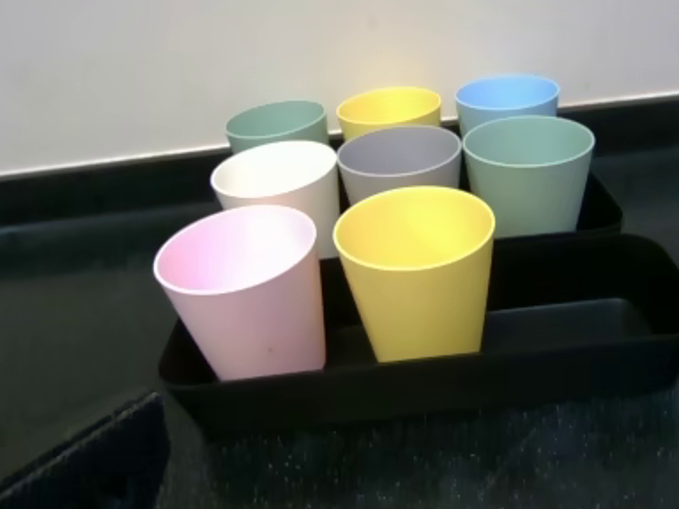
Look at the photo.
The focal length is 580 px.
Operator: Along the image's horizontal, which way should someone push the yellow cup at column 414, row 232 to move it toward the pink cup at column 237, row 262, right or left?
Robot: Left
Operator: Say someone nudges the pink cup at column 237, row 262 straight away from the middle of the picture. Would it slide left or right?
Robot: Left
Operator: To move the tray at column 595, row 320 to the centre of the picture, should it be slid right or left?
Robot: Left
